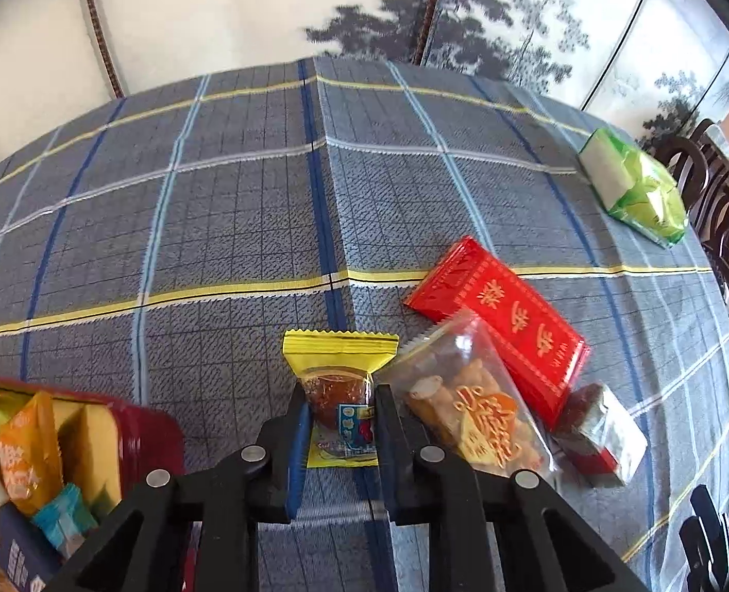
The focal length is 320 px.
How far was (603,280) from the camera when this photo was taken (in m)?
0.197

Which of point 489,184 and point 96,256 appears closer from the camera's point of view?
point 96,256

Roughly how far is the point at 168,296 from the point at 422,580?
0.193m

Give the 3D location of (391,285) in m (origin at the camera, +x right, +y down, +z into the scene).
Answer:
(0.014, -0.005, 0.165)

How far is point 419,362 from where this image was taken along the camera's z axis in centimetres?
13.2

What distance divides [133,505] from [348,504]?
0.306ft

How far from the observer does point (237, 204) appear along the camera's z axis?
177 mm

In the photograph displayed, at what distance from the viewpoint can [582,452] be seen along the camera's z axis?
122 millimetres

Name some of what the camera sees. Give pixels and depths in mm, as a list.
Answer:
- small silver-red pack (604, 437): 117 mm
- small yellow-wrapped candy (341, 375): 111 mm
- red packet (501, 319): 153 mm
- open red toffee tin (140, 427): 85 mm

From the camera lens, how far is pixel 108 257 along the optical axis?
0.490 ft

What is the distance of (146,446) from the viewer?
84 mm

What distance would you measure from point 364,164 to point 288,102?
107mm

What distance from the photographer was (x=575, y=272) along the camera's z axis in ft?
0.637

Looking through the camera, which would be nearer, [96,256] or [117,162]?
[96,256]

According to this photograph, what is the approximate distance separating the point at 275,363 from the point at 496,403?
0.335 ft

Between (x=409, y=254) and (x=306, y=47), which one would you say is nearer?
(x=409, y=254)

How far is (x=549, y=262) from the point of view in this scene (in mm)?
192

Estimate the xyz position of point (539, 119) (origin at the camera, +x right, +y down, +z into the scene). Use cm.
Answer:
(21.4, -21.5, 29.8)
